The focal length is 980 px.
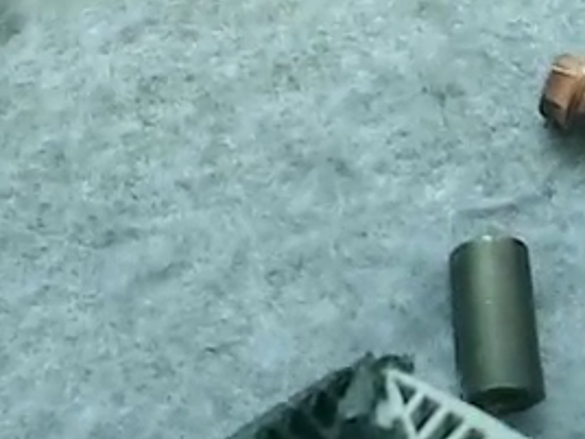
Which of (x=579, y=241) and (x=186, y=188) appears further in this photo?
(x=186, y=188)

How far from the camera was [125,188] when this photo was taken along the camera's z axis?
253 mm

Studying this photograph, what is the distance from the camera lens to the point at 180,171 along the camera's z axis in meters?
0.252

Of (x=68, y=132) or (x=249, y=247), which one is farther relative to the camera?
(x=68, y=132)

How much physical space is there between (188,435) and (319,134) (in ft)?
0.263

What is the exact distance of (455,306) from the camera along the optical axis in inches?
8.17

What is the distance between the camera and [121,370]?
0.229 metres

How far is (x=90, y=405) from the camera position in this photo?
227 mm

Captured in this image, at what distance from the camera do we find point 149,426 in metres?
0.221

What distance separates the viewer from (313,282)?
0.750 ft

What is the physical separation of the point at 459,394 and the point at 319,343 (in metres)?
0.034

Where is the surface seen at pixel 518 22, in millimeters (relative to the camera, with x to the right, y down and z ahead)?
(59, -52, 253)

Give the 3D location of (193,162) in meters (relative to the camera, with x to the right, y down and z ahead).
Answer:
(-0.025, -0.014, 0.253)

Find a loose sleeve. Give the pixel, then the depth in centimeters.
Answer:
(498, 322), 19.9 centimeters

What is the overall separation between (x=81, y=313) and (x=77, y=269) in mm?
12

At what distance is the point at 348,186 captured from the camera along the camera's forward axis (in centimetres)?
23.9

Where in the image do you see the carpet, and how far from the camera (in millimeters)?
(60, 140), 265 millimeters

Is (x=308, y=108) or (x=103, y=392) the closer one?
(x=103, y=392)

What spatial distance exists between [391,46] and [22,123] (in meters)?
0.098
